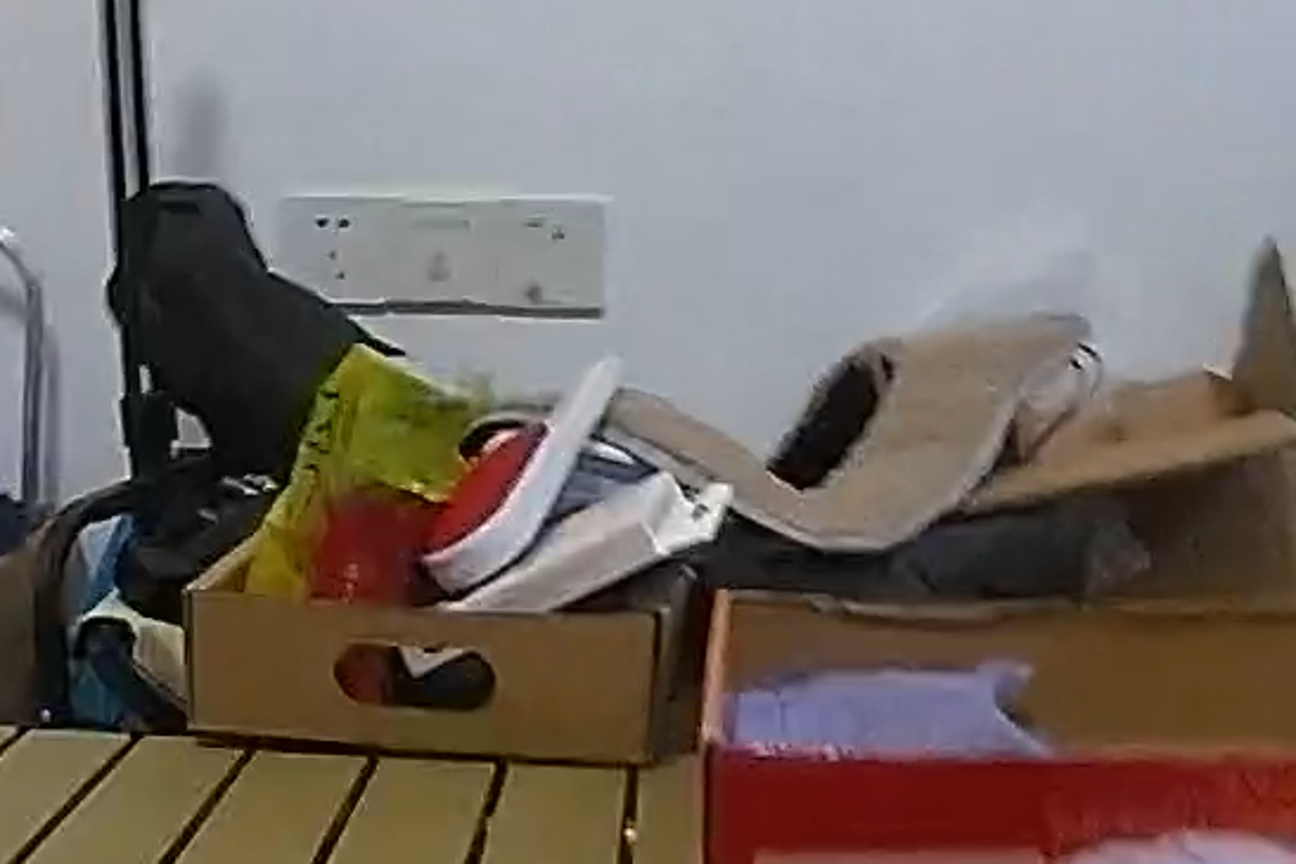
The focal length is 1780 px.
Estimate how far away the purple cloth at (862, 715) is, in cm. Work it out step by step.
Real size ~ 12.8 cm
Edge pixels: (725, 721), (1007, 709)
Size in pixels = sqrt((1007 - 725)**2 + (721 - 709)**2) = 282 px
Depth = focal length * real size / size in pixels = 1780 * 12.8 / 282 = 80.8 cm
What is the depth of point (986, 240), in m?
1.342
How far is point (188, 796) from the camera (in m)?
0.753
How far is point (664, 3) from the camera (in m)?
1.339
